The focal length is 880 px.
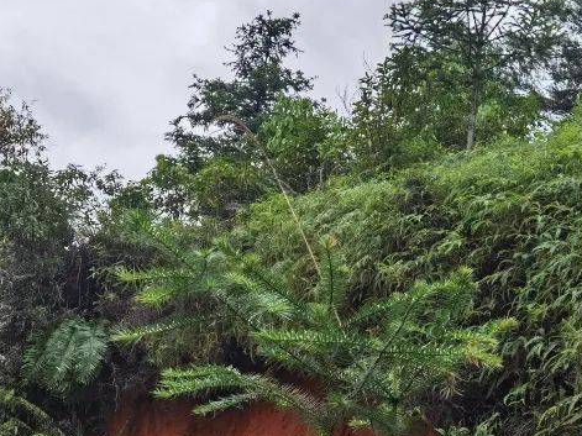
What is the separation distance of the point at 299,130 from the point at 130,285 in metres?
3.68

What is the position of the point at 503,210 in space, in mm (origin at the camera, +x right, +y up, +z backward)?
(1762, 66, -7171)

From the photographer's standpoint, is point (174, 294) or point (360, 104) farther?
point (360, 104)

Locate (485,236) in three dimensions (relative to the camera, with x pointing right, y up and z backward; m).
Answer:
(1.60, -0.15, -7.15)

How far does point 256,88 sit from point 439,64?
52.5ft

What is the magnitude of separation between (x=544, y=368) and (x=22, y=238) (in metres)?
6.58

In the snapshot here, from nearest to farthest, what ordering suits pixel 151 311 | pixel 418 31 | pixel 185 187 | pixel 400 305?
1. pixel 400 305
2. pixel 151 311
3. pixel 418 31
4. pixel 185 187

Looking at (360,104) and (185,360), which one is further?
(360,104)

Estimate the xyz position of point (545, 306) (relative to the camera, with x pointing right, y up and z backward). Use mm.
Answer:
(1803, -626, -6049)

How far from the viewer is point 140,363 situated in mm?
9296

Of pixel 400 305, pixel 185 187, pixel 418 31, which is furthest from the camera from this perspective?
pixel 185 187

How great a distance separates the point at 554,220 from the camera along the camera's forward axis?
6.84 meters

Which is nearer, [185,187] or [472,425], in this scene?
[472,425]

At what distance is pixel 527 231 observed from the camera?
6994 mm

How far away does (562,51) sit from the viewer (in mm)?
24241

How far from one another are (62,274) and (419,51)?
16.2ft

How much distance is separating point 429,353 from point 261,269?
24.5 inches

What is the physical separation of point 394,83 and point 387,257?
4.10 m

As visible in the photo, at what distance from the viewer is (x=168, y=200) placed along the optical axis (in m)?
13.4

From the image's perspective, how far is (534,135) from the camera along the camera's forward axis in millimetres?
9944

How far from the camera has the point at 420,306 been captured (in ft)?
8.48

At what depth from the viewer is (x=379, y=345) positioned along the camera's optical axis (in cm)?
247

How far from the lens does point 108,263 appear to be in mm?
9949
